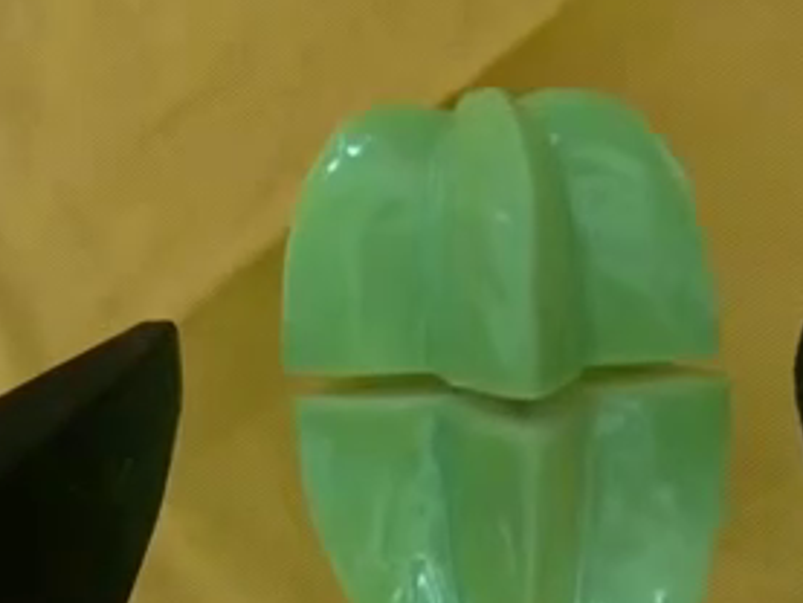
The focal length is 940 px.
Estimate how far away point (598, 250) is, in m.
0.10
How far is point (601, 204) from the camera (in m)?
0.10
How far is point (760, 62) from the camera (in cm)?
13.3
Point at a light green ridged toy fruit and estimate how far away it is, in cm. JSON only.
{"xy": [497, 247], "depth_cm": 10.0}
